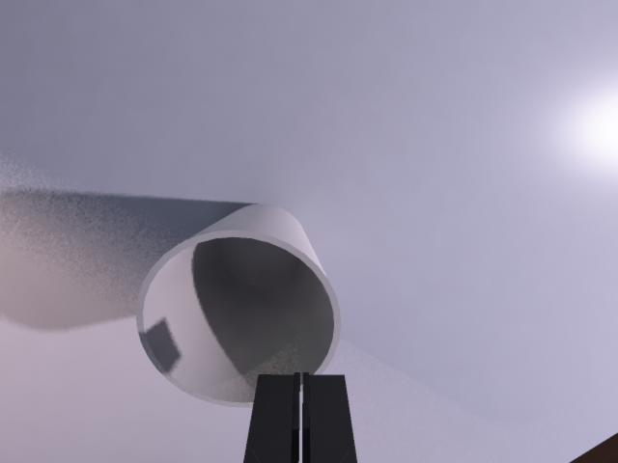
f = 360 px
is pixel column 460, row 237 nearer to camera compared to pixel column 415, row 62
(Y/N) N
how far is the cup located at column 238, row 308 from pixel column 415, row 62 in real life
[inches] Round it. Somewhere around 7 inches.
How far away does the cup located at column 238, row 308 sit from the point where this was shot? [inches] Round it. I'd estimate 9 inches.
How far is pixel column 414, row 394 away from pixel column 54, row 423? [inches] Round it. That's roughly 12 inches.
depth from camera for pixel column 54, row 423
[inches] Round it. Depth: 12 inches.
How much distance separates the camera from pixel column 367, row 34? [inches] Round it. It's roughly 8 inches from the lens.
